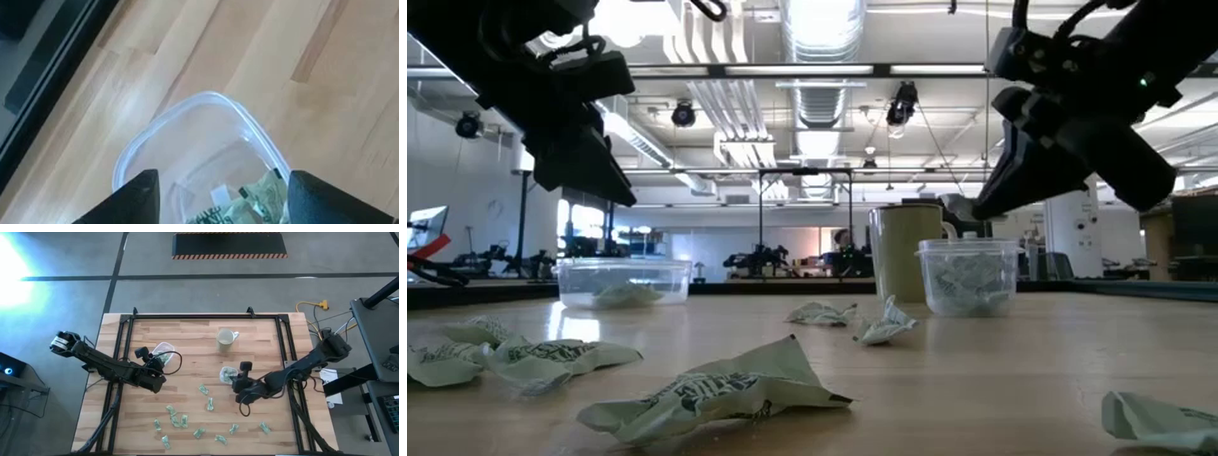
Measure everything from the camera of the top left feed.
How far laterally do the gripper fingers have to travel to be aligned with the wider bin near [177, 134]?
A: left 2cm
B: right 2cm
A: left 2cm

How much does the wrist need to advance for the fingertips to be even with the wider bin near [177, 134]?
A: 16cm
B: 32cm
A: 16cm

